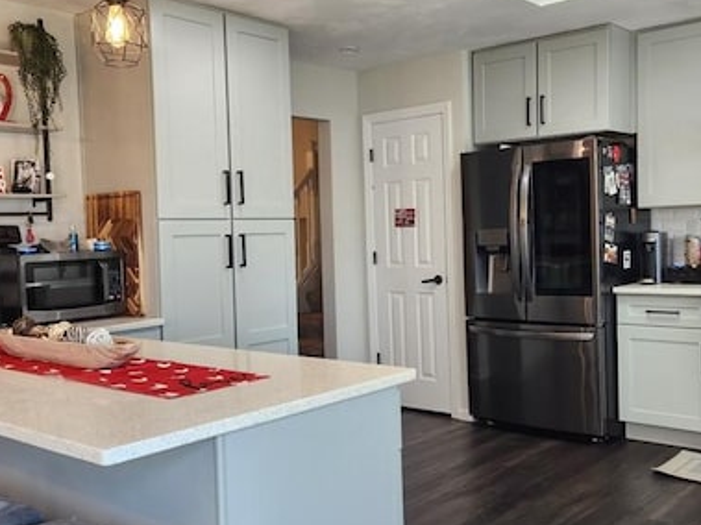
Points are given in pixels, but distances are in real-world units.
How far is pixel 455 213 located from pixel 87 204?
2307 millimetres

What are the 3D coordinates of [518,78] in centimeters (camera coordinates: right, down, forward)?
(103, -112, 491)

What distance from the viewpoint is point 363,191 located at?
575cm

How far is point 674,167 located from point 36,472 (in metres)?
3.80

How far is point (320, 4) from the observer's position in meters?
3.99

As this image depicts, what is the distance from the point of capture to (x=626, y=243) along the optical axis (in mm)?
4651

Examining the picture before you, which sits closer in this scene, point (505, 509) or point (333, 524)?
point (333, 524)

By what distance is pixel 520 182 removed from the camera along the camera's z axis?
4698 mm

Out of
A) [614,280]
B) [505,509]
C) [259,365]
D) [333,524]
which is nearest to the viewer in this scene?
[333,524]

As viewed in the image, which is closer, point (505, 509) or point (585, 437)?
point (505, 509)

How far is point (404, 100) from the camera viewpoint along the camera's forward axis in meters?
5.44

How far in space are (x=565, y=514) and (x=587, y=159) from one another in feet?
6.48

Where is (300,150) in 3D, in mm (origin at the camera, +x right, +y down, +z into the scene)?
(-444, -994, 7135)

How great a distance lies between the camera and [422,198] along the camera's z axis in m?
5.38

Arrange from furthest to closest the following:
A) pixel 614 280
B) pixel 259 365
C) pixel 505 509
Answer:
pixel 614 280, pixel 505 509, pixel 259 365

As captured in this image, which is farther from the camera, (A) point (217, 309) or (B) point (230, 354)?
(A) point (217, 309)

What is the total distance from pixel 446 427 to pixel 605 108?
2.14m

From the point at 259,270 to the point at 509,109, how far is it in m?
1.93

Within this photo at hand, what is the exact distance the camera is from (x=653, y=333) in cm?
442

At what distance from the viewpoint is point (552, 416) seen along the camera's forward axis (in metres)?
4.67

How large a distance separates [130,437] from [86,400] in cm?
43

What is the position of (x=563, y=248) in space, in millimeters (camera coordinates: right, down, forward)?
(1218, -79, 4599)

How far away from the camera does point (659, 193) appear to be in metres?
4.65
